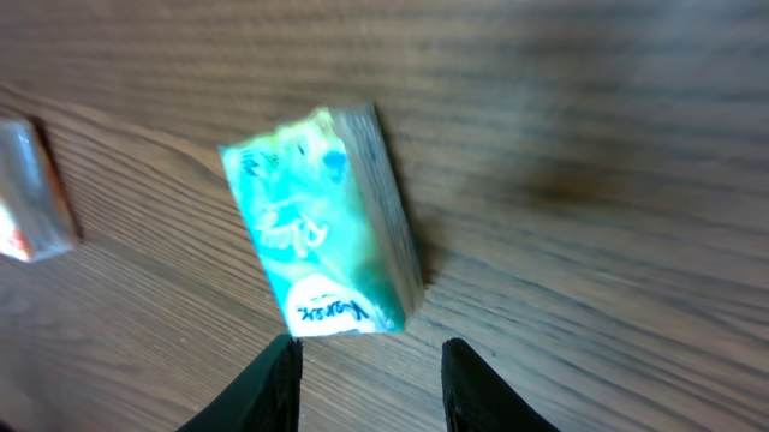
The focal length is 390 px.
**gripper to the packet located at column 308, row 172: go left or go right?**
left

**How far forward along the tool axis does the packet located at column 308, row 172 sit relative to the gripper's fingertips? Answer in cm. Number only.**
4.0

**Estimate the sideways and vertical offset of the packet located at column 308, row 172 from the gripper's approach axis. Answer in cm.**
2.2 left, then 3.4 up

